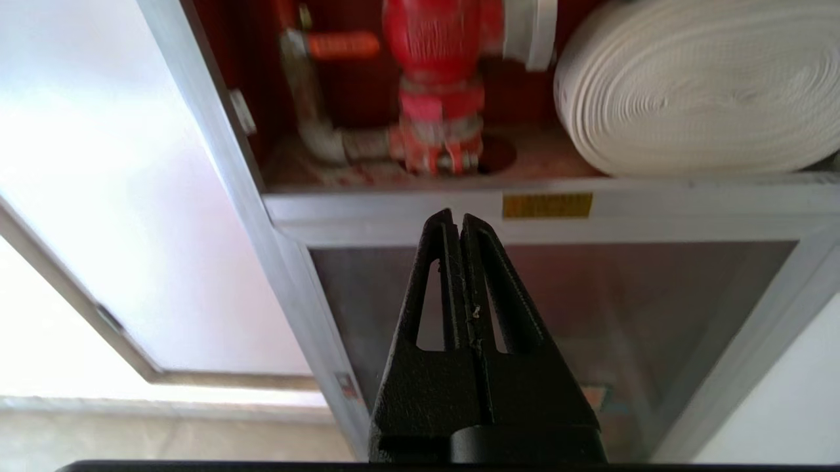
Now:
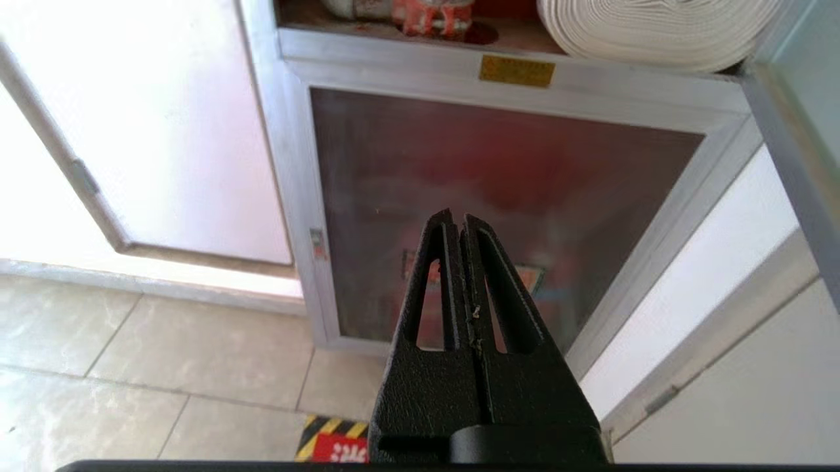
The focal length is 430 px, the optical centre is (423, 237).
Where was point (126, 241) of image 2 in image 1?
[158, 370]
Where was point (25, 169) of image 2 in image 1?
[50, 320]
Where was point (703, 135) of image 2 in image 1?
[796, 241]
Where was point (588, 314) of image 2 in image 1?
[669, 423]
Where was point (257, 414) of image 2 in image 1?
out of view
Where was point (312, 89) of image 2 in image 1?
[312, 251]
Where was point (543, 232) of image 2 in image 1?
[602, 353]
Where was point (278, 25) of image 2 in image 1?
[262, 193]
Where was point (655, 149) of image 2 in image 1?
[732, 261]
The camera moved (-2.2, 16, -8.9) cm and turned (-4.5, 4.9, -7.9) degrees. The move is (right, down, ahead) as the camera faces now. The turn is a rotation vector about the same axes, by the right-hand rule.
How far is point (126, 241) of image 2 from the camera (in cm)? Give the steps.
In image 1: (158, 370)
Lens distortion: small
Corrected for the turn = (158, 370) rotated by (4.5, -4.9, 7.9) degrees = (95, 299)
Disparity in y = 299 - 241 = 58 px
Pixels from centre = 299 - 237 = 62 px
Depth = (focal length * move down - pixels from centre * move ahead) / disparity = (430 * 16 - 62 * (-8.9)) / 58 = (6880 - (-551.8)) / 58 = 7431.8 / 58 = 128.1 cm
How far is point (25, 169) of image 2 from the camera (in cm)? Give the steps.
In image 1: (50, 320)
Lens distortion: small
Corrected for the turn = (50, 320) rotated by (4.5, -4.9, 7.9) degrees = (-23, 233)
Disparity in y = 233 - 169 = 64 px
Pixels from centre = 233 - 237 = -4 px
Depth = (focal length * move down - pixels from centre * move ahead) / disparity = (430 * 16 - (-4) * (-8.9)) / 64 = (6880 - 35.6) / 64 = 6844.4 / 64 = 106.9 cm
